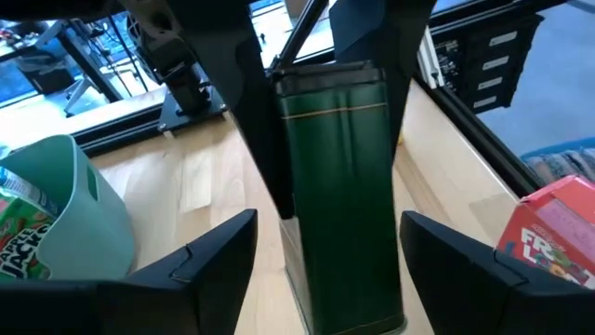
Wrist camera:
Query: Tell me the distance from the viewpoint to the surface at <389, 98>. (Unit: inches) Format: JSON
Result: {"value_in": 3.6}
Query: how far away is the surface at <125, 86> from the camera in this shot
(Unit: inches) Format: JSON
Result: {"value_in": 81.7}
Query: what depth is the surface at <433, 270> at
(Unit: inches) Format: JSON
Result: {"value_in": 3.3}
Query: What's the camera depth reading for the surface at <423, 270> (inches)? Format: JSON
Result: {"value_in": 3.5}
